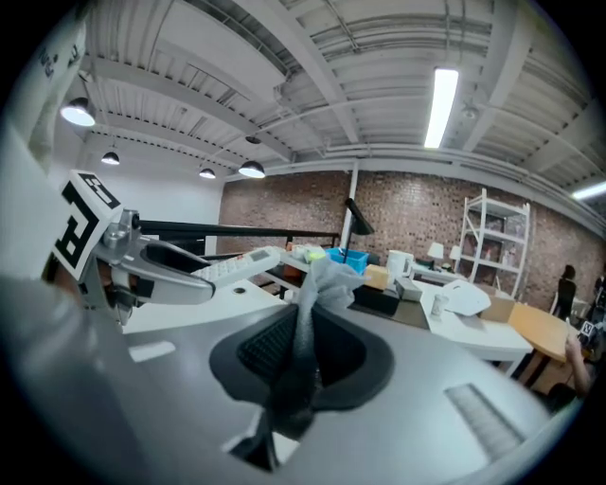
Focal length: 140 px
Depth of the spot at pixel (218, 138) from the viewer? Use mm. 2965mm
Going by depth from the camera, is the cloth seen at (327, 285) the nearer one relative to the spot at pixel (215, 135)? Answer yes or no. yes
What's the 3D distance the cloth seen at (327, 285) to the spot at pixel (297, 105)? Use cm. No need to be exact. 266cm
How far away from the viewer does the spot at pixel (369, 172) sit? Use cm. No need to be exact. 253cm
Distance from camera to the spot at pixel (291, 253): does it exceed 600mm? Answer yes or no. yes
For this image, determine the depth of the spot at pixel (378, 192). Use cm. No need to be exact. 245cm
